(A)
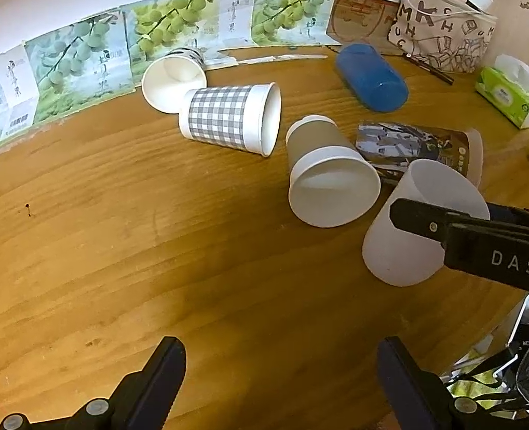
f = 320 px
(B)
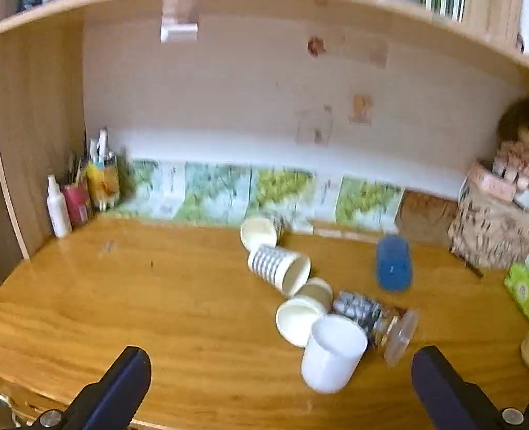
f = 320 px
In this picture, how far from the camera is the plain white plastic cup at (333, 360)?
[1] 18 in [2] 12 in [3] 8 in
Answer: [2]
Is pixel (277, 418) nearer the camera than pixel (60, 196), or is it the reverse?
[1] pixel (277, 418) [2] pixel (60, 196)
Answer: [1]
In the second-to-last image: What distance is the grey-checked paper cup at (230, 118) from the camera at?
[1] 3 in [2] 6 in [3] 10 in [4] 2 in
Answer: [3]
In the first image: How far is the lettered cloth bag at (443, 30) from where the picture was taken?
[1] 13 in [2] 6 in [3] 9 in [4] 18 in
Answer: [4]
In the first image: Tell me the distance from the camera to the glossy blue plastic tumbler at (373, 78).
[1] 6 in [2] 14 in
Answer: [2]
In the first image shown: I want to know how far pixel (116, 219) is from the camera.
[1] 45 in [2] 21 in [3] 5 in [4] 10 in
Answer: [4]
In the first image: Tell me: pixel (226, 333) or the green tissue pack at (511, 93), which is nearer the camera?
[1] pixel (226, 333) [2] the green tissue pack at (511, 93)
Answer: [1]
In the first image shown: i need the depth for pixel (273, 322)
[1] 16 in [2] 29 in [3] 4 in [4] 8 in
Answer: [4]
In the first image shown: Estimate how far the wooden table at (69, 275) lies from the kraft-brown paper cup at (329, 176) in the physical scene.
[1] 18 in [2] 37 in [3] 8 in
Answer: [3]
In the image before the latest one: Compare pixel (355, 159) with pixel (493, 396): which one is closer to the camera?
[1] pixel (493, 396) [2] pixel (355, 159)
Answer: [2]
